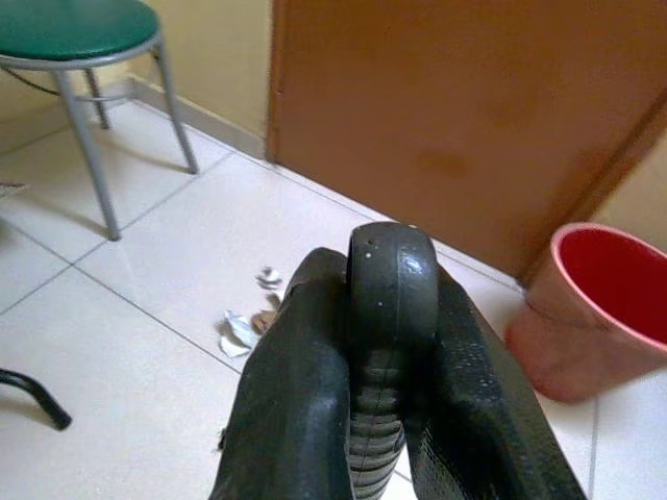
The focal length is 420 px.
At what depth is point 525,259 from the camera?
1077 mm

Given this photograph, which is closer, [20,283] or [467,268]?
[20,283]

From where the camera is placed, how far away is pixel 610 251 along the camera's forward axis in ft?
2.927

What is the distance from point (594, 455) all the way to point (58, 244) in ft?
4.070

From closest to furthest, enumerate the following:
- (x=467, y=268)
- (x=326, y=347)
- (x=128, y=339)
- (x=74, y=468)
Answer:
(x=326, y=347) → (x=74, y=468) → (x=128, y=339) → (x=467, y=268)

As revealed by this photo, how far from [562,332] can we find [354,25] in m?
0.762

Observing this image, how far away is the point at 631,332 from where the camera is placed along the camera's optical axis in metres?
0.698

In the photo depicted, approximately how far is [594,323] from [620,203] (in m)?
0.317

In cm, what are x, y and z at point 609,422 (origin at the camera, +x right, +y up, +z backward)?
(58.4, -37.8, -89.8)

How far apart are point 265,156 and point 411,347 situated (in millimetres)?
1274

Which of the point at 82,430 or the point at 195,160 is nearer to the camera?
the point at 82,430

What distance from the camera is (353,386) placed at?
68mm

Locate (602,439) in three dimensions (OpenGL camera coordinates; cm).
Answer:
(55.4, -40.1, -87.2)

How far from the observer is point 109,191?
1.114 metres

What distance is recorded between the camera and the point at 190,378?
81.9 cm

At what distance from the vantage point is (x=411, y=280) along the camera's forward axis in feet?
0.209

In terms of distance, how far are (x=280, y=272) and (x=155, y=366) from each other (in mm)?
341

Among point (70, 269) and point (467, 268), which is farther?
point (467, 268)

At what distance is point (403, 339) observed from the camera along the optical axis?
0.206ft

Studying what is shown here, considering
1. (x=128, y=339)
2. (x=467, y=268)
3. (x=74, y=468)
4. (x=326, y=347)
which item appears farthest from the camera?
(x=467, y=268)

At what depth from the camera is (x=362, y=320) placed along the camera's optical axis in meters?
0.063

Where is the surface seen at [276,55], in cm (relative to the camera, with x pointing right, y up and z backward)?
(-14.4, 47.4, -106.0)
